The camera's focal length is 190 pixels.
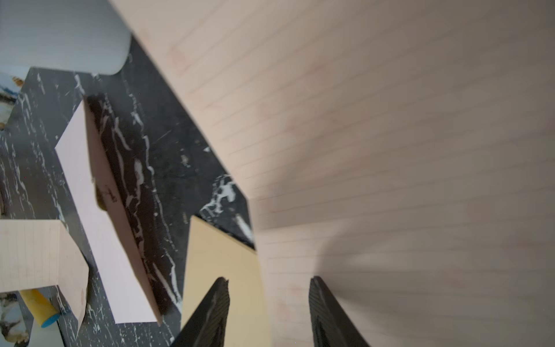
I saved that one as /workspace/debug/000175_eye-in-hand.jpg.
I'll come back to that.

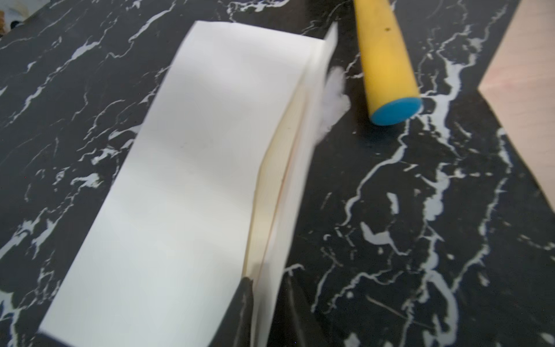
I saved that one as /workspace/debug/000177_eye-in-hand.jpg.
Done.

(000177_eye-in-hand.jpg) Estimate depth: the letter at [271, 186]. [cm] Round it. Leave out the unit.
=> 11
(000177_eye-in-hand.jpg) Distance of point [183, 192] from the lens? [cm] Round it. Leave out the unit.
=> 12
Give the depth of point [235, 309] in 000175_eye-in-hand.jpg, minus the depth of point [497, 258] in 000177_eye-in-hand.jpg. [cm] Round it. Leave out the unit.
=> 4
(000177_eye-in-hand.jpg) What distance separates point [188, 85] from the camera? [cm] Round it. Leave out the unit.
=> 15
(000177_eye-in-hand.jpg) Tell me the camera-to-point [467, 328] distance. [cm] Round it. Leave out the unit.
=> 9
